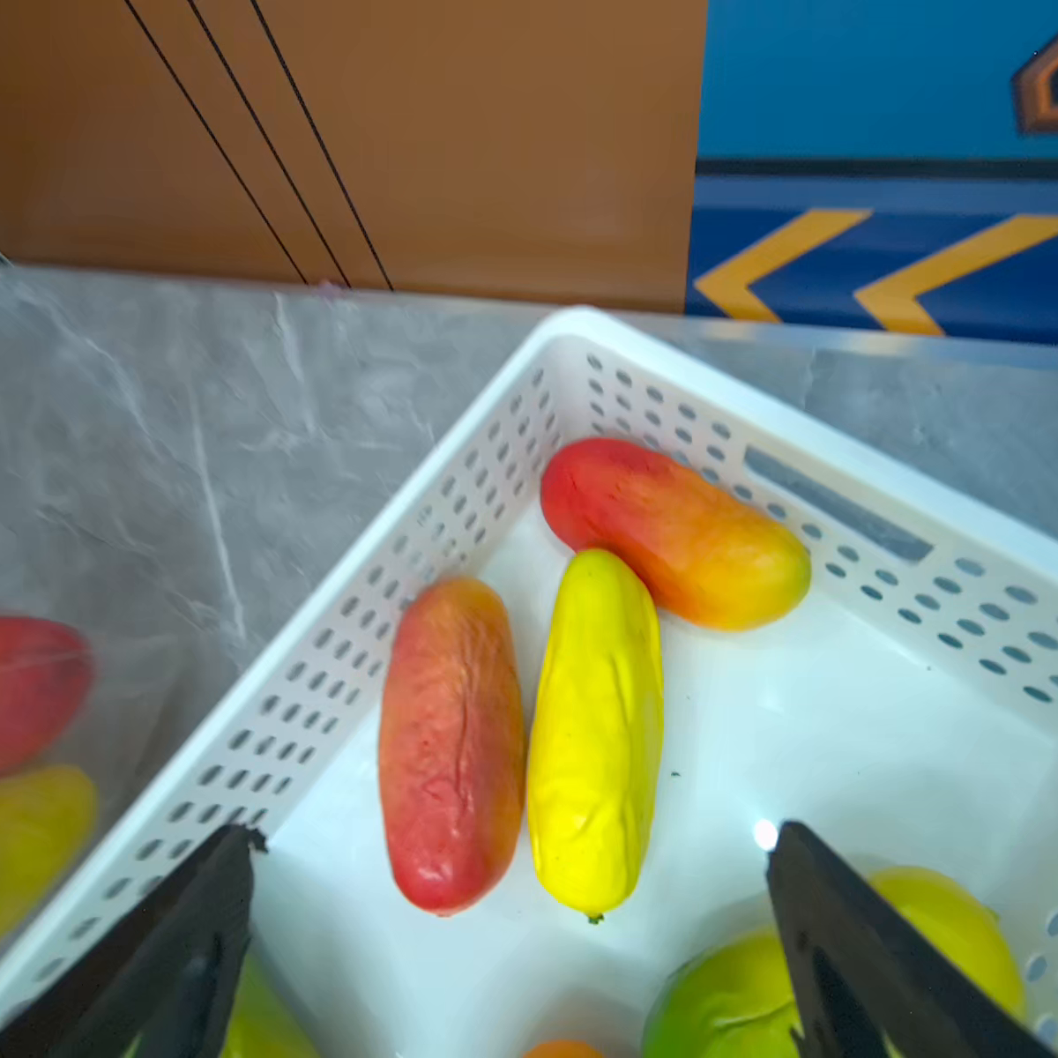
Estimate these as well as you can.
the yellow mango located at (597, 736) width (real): 49 mm
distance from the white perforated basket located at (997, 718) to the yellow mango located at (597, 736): 158 mm
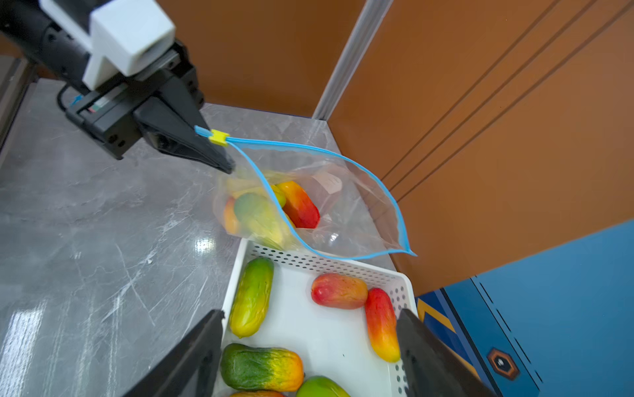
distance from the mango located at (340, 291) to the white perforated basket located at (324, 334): 77 mm
